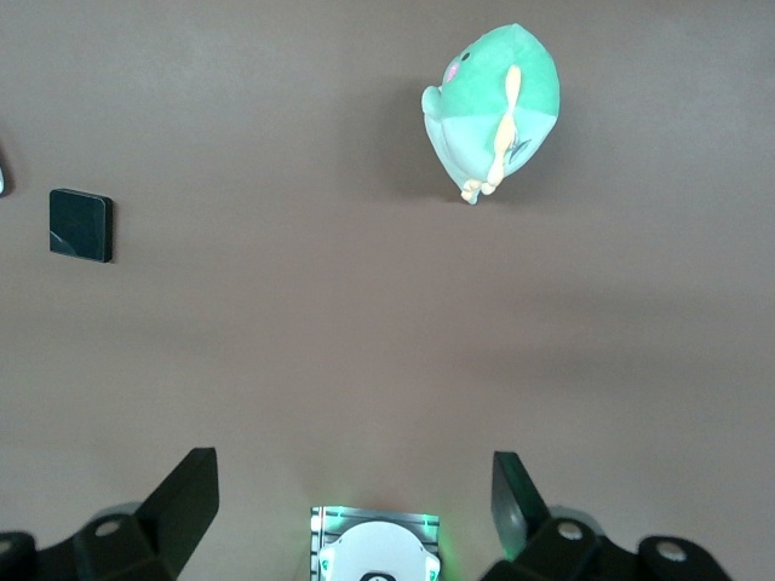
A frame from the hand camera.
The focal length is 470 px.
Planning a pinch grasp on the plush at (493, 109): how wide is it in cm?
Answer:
10.8 centimetres
